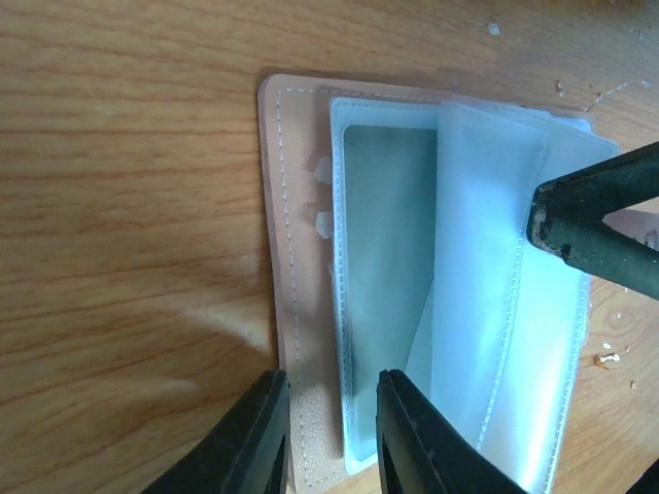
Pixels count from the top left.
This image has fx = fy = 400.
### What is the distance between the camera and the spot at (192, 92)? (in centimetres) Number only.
8.1

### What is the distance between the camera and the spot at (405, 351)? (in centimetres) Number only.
11.7

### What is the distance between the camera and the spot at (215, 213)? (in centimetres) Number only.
8.7

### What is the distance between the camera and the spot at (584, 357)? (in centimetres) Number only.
20.6

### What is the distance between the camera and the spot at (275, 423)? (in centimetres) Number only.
8.3

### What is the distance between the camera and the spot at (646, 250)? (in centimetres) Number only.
9.3

